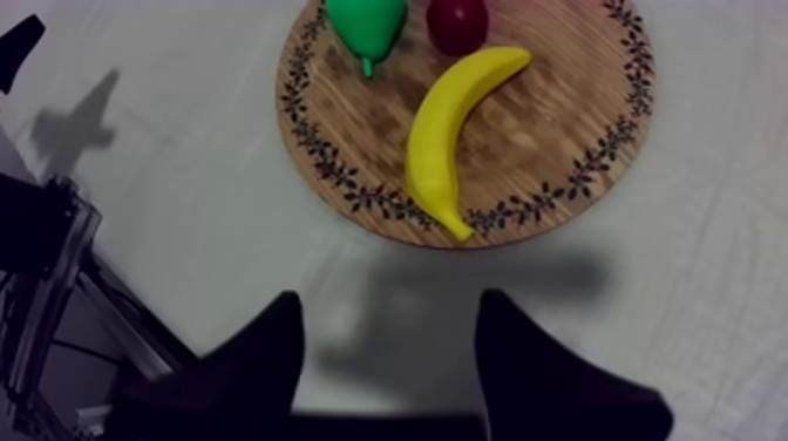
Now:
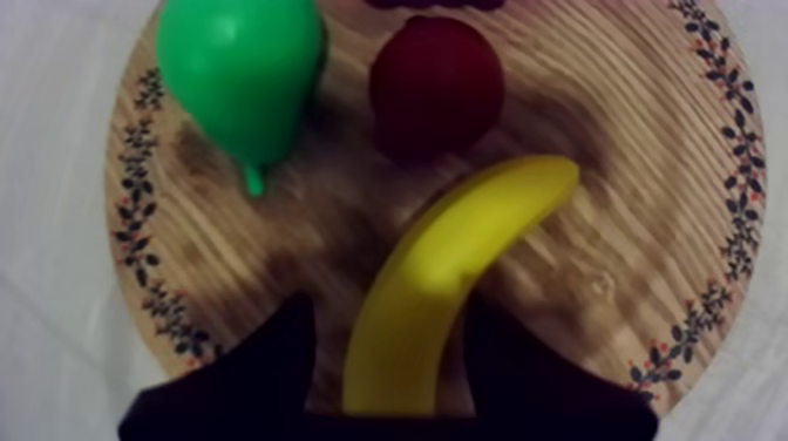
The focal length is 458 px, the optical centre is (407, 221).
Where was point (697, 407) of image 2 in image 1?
[634, 205]
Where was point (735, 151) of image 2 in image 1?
[630, 51]
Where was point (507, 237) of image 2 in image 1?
[488, 72]
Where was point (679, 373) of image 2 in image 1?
[608, 166]
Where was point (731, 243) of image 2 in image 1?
[632, 96]
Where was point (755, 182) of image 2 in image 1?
[646, 66]
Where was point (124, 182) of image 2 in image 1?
[291, 72]
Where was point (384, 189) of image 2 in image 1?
[434, 73]
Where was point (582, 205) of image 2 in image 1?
[537, 79]
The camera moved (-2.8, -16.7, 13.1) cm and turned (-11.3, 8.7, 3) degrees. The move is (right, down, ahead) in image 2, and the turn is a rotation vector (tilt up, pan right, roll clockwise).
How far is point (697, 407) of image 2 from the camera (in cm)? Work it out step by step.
Same point in image 1: (634, 205)
Lens distortion: too large to triangulate
Estimated depth ≈ 17.4 cm
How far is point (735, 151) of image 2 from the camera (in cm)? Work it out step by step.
Same point in image 1: (630, 51)
Lens distortion: too large to triangulate
Estimated depth ≈ 16.3 cm
